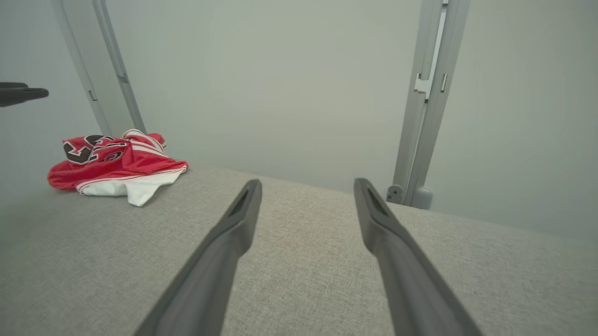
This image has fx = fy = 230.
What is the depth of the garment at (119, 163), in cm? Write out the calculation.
Real size ≈ 19.8 cm
Endpoints: (64, 152), (179, 176)
Size in the image = √((179 - 64)² + (176 - 152)²) = 117 px
Depth = focal length · real size / size in the image = 230 · 19.8 / 117 = 38.9 cm
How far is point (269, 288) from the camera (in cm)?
19.4
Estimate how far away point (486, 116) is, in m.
0.446
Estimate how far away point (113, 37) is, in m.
0.789
